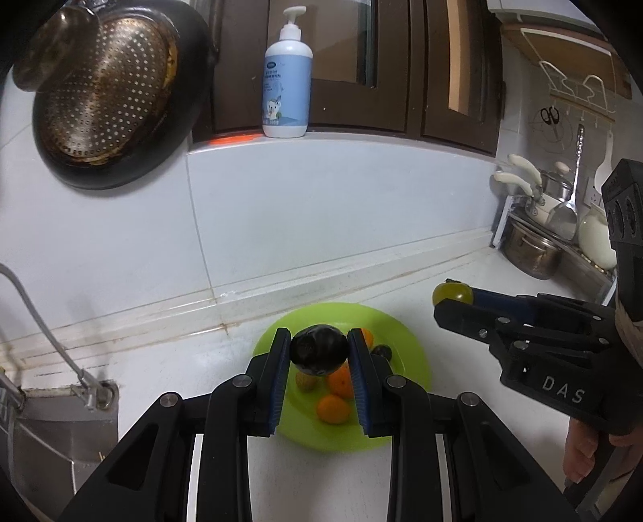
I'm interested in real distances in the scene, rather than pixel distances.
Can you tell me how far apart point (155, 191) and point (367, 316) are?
32.4 centimetres

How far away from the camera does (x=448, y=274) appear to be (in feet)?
1.565

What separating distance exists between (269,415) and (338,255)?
33.5 cm

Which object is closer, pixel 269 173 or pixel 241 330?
pixel 269 173

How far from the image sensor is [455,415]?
0.201ft

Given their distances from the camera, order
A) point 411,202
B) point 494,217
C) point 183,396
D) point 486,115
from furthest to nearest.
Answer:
1. point 494,217
2. point 486,115
3. point 411,202
4. point 183,396

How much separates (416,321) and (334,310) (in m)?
0.133

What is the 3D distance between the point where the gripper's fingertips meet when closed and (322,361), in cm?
2.7

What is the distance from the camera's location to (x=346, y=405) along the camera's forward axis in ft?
0.743

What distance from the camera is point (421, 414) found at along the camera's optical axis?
0.060m

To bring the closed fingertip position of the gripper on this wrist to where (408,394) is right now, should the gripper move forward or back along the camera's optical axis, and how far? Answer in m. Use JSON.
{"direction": "back", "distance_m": 0.061}

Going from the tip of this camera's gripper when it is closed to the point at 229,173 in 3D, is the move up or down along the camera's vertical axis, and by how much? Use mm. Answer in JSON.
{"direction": "up", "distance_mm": 147}

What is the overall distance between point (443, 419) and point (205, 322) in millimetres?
337

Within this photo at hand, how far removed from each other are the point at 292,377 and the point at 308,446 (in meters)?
0.093

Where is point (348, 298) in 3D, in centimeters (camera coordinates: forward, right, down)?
(41.0, 5.0, 4.3)

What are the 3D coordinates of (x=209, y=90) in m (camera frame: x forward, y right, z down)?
(0.235, -0.142, -0.237)

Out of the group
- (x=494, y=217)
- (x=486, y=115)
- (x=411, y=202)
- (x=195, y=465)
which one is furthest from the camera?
(x=494, y=217)

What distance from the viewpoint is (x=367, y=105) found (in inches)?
13.18

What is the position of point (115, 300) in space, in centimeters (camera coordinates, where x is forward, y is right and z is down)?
(25.8, -28.4, 3.9)

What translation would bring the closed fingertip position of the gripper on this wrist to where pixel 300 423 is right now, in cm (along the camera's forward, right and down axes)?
(8.9, -1.8, 12.1)

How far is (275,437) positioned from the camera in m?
0.217

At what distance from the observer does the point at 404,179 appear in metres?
0.364

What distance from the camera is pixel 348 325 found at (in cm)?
34.4

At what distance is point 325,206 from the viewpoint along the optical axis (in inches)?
13.08

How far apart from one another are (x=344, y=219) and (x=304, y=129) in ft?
0.469

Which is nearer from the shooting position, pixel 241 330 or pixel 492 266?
pixel 241 330
